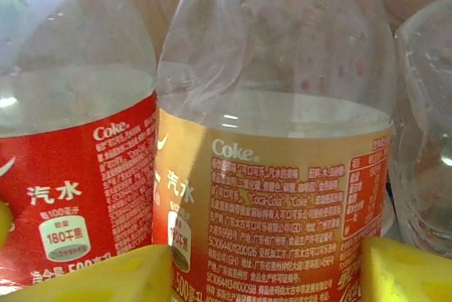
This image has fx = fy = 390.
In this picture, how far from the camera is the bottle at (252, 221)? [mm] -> ~78 millimetres
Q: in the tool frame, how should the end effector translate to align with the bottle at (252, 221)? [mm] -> Left 3 millimetres / up 19 millimetres
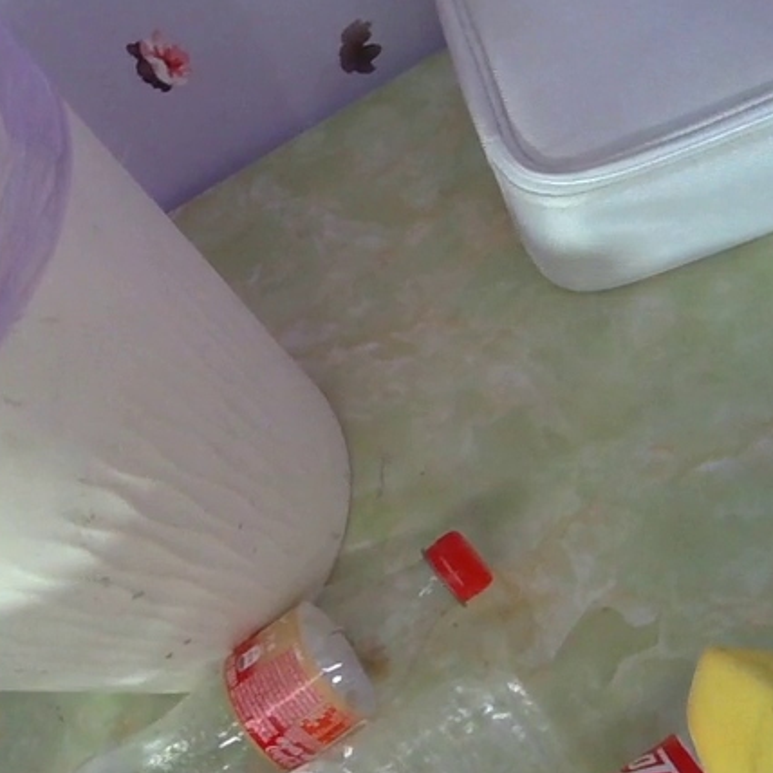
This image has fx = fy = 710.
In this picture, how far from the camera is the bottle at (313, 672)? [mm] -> ~305 millimetres
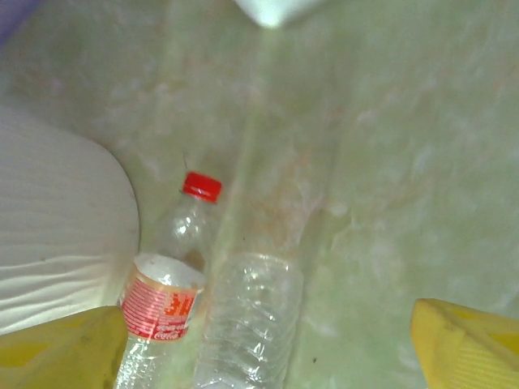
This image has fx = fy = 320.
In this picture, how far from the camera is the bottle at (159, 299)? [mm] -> ~227 millimetres
